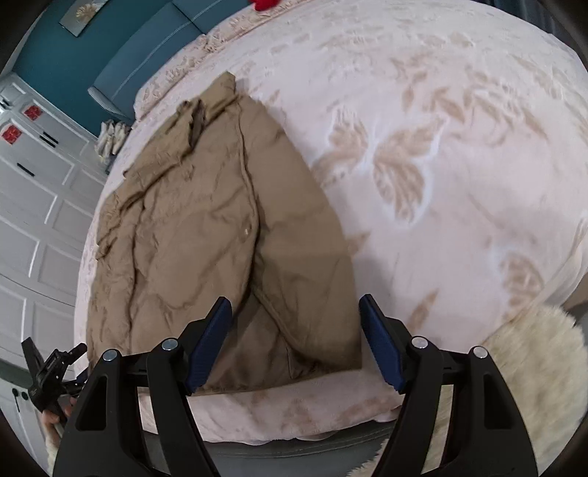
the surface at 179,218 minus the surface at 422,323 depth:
10.9 centimeters
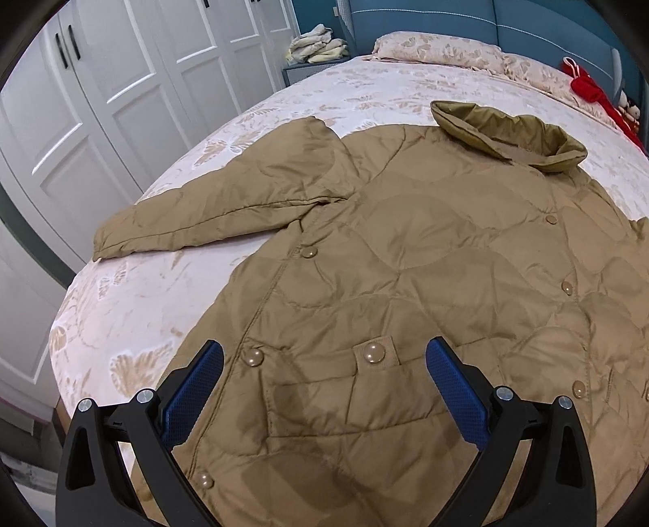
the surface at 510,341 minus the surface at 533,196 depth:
-7.1 centimeters
